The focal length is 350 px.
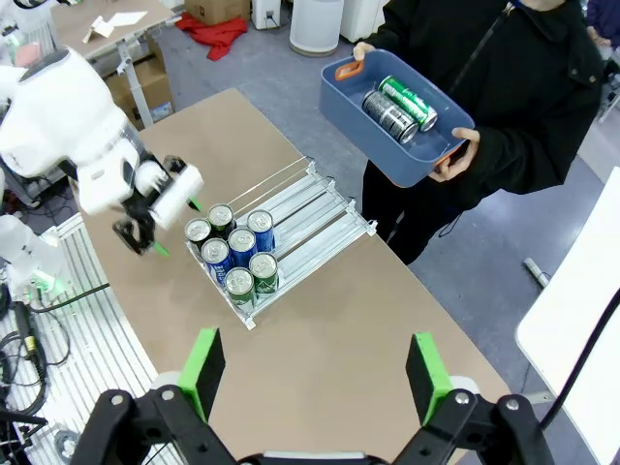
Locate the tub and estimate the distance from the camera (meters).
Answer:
(380, 152), 0.626 meters

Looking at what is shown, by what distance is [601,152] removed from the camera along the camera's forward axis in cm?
234.6

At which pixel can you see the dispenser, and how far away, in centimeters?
[320, 220], 83.7 centimeters

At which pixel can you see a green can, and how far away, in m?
(407, 102), 0.631 m

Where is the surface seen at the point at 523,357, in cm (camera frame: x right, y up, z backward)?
(121.1, -64.8, -163.4)

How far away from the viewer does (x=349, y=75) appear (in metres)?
0.667

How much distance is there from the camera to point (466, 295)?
1.782m

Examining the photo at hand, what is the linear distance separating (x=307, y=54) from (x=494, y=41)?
2.269m

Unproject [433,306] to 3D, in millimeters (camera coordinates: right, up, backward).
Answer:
(289, -147, -765)

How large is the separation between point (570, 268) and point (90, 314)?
140.1 cm

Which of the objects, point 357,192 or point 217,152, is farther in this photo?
point 357,192

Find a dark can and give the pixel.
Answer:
(387, 115)

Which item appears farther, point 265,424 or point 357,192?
point 357,192

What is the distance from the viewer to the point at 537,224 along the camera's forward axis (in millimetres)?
2031

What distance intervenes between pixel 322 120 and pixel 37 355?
6.681 ft

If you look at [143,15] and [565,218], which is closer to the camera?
[143,15]

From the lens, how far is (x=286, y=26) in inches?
107.25

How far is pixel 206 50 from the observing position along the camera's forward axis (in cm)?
248.6

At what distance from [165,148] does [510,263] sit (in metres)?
1.952

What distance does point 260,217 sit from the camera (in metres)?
0.673

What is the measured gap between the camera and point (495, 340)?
168.4cm
